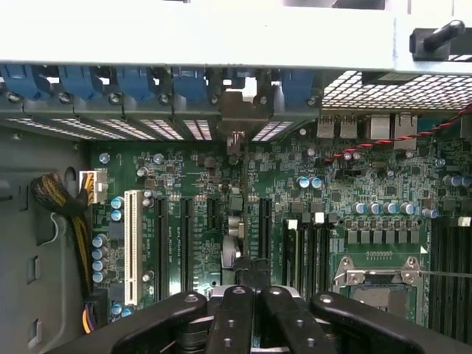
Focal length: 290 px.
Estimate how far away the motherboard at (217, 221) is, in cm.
23.6
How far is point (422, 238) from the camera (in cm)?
23.9
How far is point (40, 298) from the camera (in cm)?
17.6
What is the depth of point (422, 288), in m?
0.239
